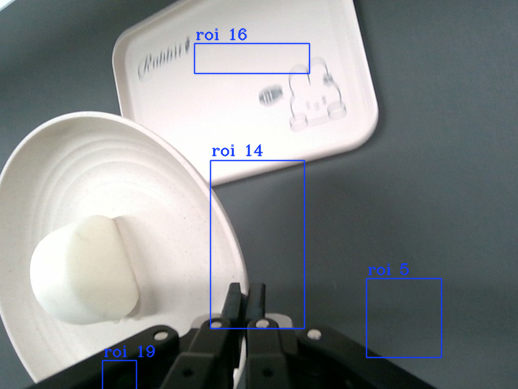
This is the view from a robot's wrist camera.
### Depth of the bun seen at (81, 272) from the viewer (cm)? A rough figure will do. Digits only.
16

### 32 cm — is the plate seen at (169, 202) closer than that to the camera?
yep

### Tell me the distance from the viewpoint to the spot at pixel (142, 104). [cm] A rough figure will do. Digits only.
40

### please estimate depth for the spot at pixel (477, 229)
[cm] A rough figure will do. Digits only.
27

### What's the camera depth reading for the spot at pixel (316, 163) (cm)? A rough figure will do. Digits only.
32

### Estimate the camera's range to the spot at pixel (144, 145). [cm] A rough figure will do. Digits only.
18

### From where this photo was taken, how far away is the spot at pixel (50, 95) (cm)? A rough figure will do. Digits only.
47

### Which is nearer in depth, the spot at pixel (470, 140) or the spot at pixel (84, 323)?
spot at pixel (84, 323)

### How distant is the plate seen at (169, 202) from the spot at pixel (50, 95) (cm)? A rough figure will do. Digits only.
43

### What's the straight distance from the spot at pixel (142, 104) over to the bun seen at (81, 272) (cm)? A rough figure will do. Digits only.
30

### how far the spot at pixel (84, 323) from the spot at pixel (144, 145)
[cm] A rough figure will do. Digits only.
10

